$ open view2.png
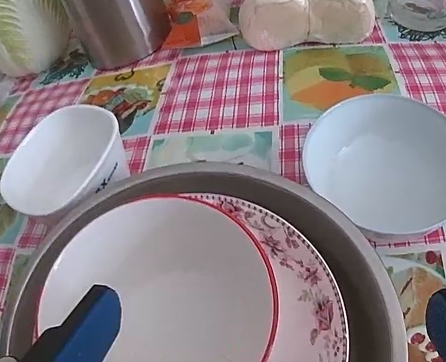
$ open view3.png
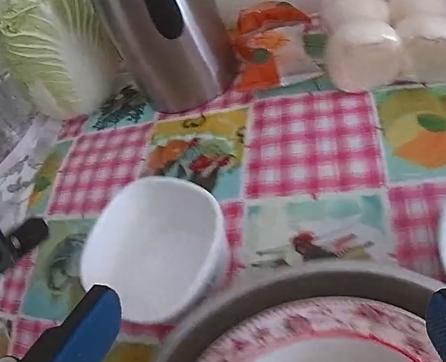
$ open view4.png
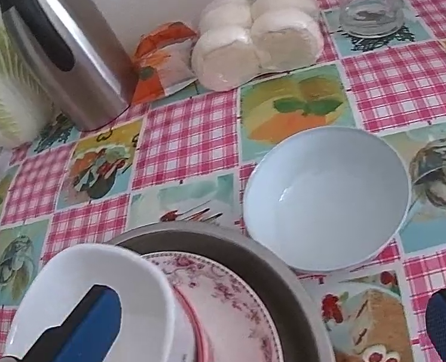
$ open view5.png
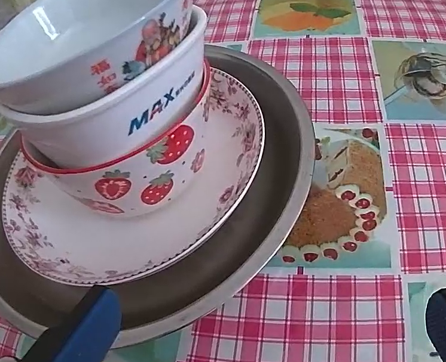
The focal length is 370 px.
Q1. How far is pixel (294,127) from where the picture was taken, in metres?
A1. Around 0.202 m

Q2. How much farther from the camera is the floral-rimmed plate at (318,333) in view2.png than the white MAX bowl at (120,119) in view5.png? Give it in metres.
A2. 0.031 m

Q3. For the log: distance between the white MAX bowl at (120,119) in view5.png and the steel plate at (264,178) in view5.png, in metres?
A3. Around 0.081 m

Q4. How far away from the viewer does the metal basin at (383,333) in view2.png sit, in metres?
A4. Around 0.151 m

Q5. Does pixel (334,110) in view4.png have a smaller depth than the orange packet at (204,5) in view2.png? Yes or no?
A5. Yes

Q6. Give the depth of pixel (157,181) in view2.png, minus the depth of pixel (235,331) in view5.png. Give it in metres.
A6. 0.043 m

